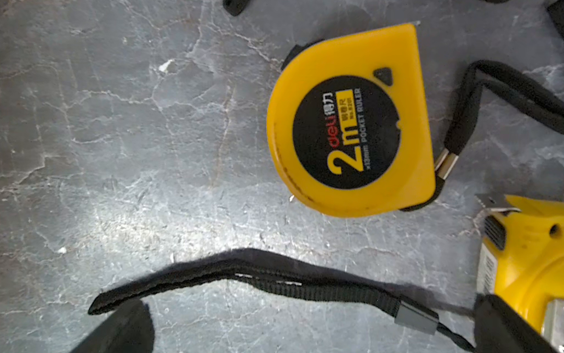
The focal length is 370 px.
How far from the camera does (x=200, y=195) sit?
165 mm

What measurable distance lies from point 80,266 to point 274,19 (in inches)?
5.42

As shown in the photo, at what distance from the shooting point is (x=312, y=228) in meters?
0.160

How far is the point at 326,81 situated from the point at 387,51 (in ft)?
0.071

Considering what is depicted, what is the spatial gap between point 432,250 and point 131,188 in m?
0.131

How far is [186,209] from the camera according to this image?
0.550 ft

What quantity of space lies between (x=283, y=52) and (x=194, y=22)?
0.038 metres

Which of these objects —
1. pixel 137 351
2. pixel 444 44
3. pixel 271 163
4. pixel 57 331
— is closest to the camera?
pixel 137 351

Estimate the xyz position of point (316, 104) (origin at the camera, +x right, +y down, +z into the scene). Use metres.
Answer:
(0.012, -0.023, 0.119)

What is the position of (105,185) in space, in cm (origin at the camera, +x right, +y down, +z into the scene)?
(-7.7, 0.2, 17.1)

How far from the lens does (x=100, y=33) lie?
6.05 inches

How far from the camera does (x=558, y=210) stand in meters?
0.125

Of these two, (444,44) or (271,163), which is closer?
(444,44)

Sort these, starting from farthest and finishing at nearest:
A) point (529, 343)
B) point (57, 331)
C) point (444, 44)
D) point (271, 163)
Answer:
point (57, 331), point (271, 163), point (444, 44), point (529, 343)

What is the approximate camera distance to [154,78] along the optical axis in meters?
0.155

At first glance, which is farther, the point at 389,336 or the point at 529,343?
the point at 389,336

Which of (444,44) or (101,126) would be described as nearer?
(444,44)

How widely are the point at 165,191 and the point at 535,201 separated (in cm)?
14.9

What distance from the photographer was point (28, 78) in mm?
164

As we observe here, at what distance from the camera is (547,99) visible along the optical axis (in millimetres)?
125

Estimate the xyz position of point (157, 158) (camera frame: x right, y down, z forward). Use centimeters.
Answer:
(-5.3, -0.8, 16.4)

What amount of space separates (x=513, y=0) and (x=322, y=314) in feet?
0.464

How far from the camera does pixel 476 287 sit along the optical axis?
0.479 feet
